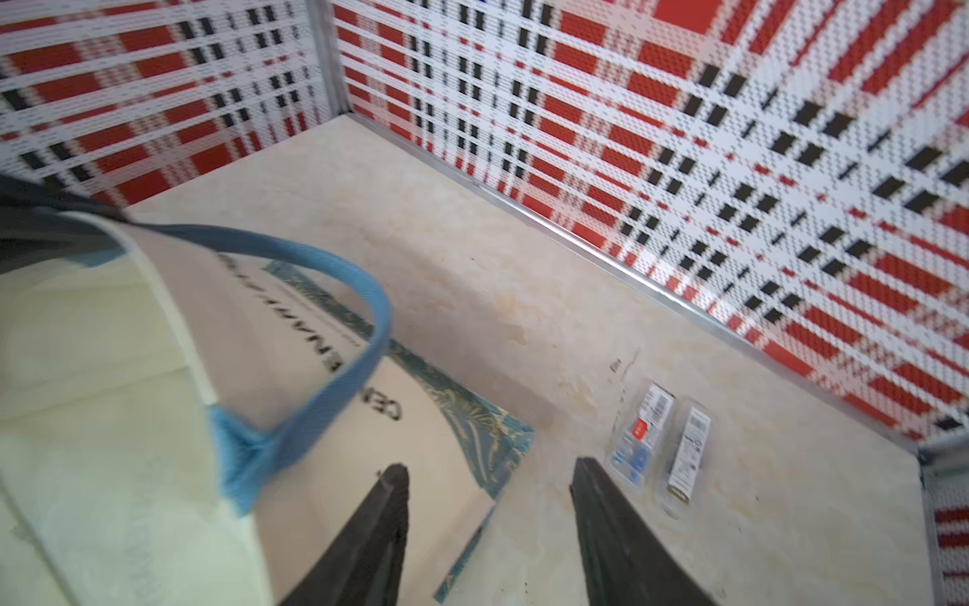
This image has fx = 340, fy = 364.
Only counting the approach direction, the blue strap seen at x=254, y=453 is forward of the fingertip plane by 1.0 inches.
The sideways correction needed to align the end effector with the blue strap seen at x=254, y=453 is 3.4 inches left.
